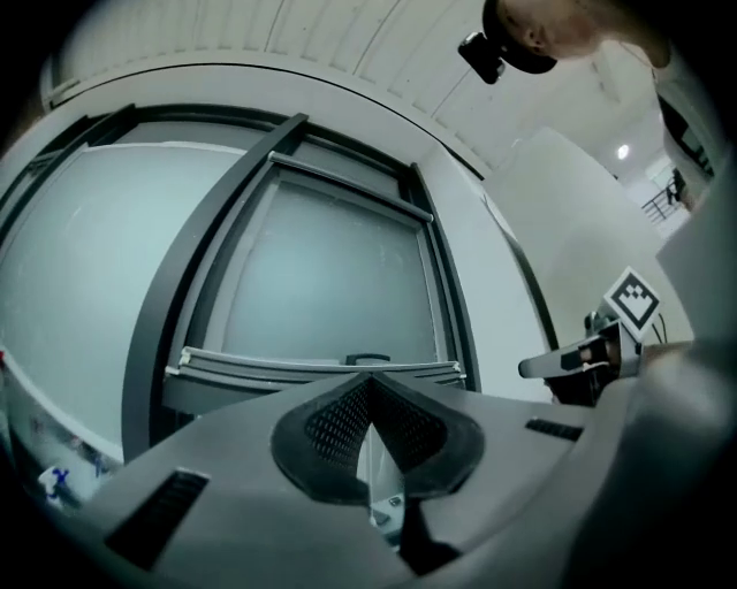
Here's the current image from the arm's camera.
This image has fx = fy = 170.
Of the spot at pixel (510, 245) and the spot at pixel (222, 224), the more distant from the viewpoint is the spot at pixel (510, 245).
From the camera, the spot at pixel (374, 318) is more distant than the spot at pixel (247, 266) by 134mm.
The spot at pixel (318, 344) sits 466mm from the camera.
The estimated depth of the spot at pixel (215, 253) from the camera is 345mm.
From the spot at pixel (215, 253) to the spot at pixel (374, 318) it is 500mm.
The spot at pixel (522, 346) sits 423mm from the camera.
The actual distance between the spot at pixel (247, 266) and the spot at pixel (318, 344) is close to 312mm.
